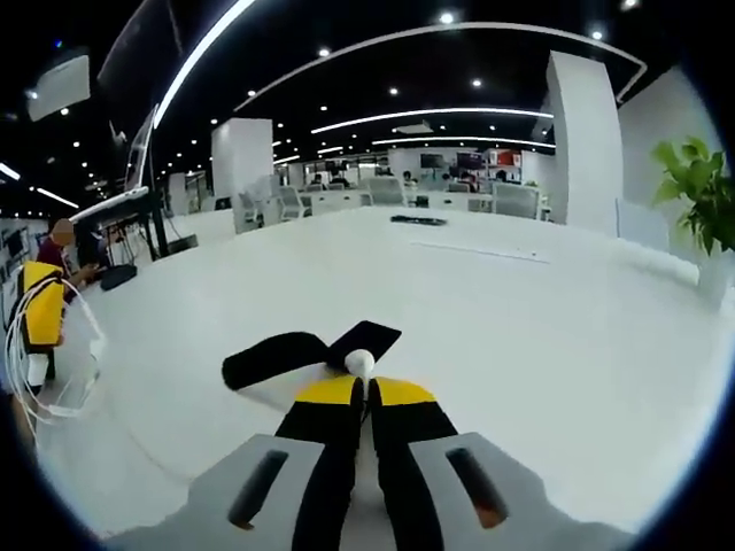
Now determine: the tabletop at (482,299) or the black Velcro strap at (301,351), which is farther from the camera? tabletop
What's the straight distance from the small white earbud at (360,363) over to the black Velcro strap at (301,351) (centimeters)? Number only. 3.4
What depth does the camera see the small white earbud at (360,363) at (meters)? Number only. 0.133
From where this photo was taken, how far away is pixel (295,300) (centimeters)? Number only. 23.6
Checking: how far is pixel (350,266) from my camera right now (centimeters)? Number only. 32.2
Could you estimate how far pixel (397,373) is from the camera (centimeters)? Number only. 13.8
